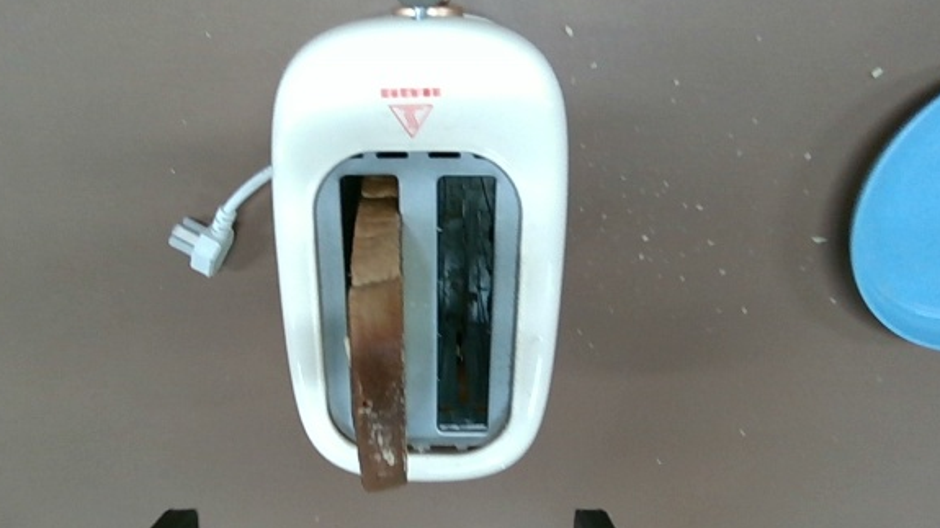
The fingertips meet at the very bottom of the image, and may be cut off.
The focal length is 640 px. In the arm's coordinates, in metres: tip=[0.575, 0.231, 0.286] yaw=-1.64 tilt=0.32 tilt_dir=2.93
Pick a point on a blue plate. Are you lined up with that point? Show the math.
Blue plate: pixel (901, 210)
Going straight down, the gripper lands at: (408, 382)
Error right in the image: about 0.314 m
Error up in the image: about -0.005 m (measured in the arm's xy plane; from this camera angle, the point appears above the landing spot)
Image right, in the arm's axes = (cos(yaw), sin(yaw)) = (cos(-1.64), sin(-1.64)) = (-0.069, -0.998)
Image up, in the arm's axes = (-sin(yaw), cos(yaw)) = (0.998, -0.069)
Move = error right * image right + error up * image up = 0.314 * (-0.069, -0.998) + (-0.005) * (0.998, -0.069) = (-0.027, -0.313) m
Goal = tip + move = (0.575, 0.231) + (-0.027, -0.313) = (0.548, -0.082) m
Length of the move = sqrt((-0.027)^2 + (-0.313)^2) = 0.314 m
Lined up (within 0.02 m)? 0.314 >= 0.02, so no
